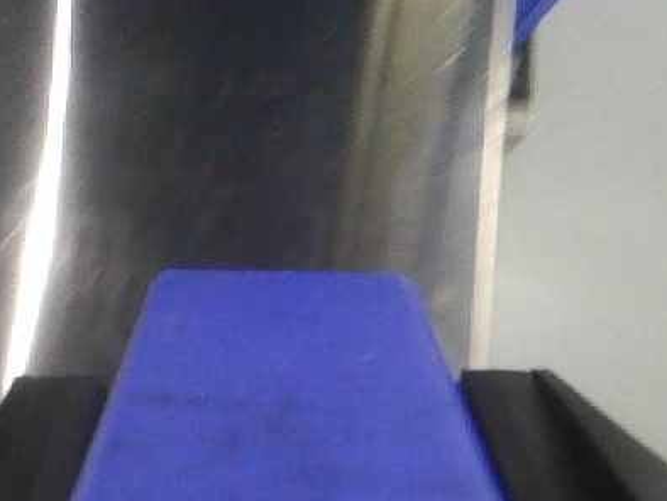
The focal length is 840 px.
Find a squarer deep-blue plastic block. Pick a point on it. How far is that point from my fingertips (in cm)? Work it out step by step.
Where the fingertips would meet: at (284, 415), depth ~ 12.0 cm
Squarer deep-blue plastic block: at (288, 479), depth ~ 8.4 cm
Ahead = object depth - fingertip depth = 8.4 - 12.0 = -3.6 cm
Right of the fingertips ~ 0.0 cm
Down from the fingertips ~ -0.3 cm
Total distance = sqrt(ahead**2 + right**2 + down**2) = sqrt((-3.6)**2 + 0.0**2 + (-0.3)**2) = 3.6 cm
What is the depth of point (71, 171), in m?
0.283
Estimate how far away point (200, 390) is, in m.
0.101
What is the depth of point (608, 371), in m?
1.080
